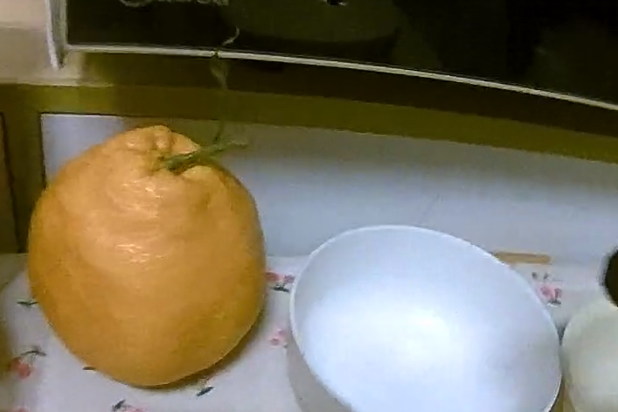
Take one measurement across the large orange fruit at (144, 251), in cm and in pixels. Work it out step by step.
Actual size: about 9.4 cm
Edge pixels: (89, 150), (210, 370)
Apparent size = sqrt((210 - 89)^2 + (370 - 150)^2) = 251 px
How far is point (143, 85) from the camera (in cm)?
27.8
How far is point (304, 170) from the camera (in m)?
0.317
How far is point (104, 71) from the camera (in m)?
0.280
